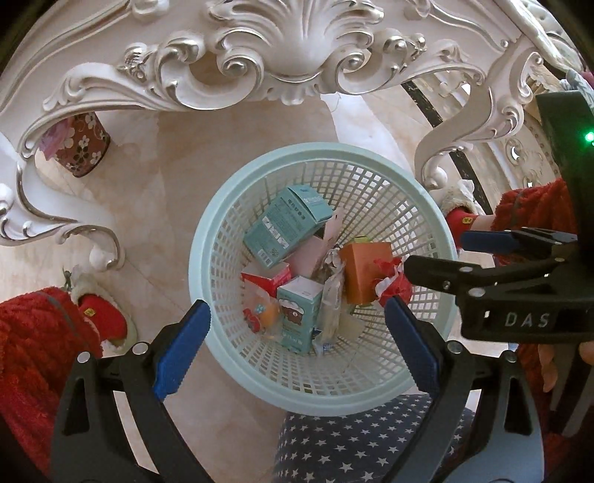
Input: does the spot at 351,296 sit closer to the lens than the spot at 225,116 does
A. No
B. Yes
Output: B
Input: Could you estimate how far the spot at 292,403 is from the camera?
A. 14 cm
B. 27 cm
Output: A
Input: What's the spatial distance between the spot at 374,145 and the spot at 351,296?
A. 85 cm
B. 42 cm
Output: B
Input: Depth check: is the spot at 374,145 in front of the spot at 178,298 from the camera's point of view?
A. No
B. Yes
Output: A
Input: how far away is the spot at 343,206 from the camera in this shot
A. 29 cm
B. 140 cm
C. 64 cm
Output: A
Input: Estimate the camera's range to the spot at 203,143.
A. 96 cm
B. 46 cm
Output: B
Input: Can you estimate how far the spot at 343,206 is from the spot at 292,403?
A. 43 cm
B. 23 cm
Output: B
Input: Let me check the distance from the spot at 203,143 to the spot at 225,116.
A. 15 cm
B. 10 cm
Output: B
